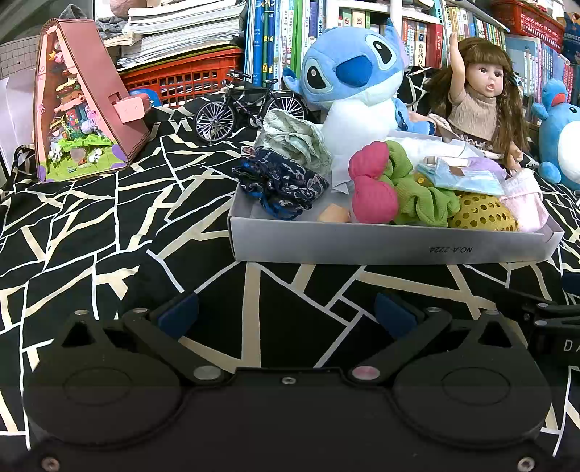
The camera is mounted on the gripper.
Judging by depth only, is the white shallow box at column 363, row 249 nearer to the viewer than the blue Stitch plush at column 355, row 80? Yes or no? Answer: yes
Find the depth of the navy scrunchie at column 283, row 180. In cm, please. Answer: 20.2 cm
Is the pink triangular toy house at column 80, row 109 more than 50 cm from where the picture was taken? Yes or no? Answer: no
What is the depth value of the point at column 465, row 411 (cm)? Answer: 3.6 cm
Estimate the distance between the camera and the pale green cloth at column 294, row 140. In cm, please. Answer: 25.4 cm
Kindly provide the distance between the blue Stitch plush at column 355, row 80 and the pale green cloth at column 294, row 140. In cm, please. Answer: 13.2 cm
